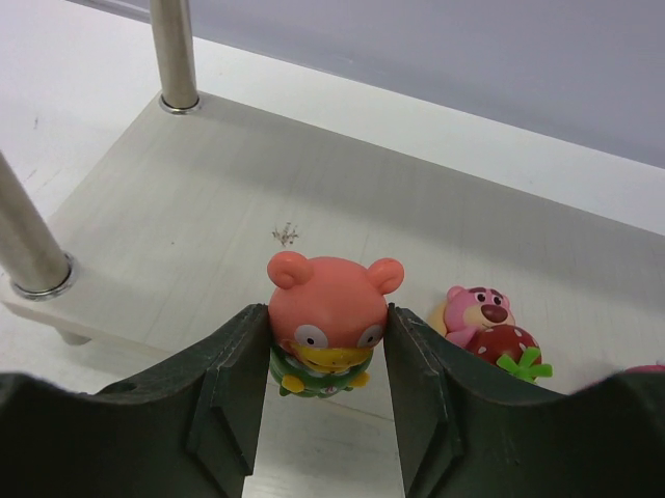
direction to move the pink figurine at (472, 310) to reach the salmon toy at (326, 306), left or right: left
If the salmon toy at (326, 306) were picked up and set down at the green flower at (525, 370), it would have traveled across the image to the right.
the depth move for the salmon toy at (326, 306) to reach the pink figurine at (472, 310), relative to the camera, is farther
